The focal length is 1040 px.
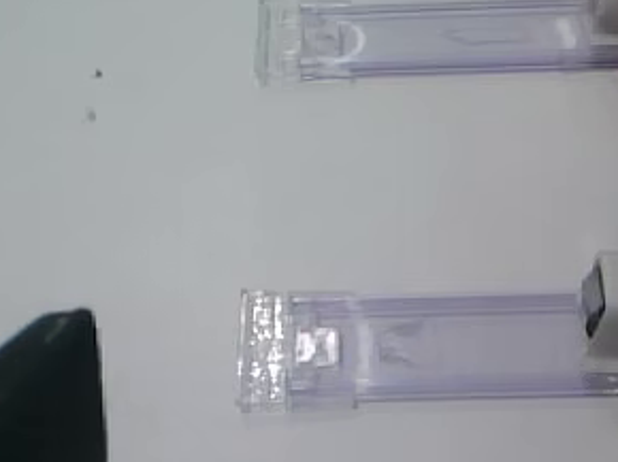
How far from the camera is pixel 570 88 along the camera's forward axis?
0.38 m

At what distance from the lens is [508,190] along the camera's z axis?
1.194ft

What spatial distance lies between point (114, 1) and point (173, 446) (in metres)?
0.19

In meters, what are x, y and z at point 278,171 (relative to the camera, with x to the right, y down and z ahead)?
(-0.011, -0.021, 0.376)

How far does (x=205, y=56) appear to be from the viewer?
404 mm

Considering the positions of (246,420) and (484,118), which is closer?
(246,420)

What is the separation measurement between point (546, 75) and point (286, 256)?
0.399ft

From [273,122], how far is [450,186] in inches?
2.78

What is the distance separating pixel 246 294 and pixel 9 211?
0.302 ft

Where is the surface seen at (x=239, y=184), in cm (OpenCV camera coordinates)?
(-2.5, -1.7, 37.5)

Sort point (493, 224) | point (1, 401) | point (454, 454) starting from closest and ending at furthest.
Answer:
point (1, 401)
point (454, 454)
point (493, 224)

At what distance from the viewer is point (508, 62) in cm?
39.0

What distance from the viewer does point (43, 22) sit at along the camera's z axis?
0.42 metres

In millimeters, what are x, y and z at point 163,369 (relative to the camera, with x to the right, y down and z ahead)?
(-46, 43, 344)

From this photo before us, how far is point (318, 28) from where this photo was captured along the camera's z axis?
0.41 m

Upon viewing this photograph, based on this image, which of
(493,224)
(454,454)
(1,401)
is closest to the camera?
(1,401)

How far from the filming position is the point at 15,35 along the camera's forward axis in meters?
0.42

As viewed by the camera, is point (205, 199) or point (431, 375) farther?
point (205, 199)

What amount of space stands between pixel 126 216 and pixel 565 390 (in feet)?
0.52

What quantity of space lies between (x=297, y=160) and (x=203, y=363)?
0.263ft

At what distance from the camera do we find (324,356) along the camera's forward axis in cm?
34.0

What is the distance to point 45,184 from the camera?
1.253 ft
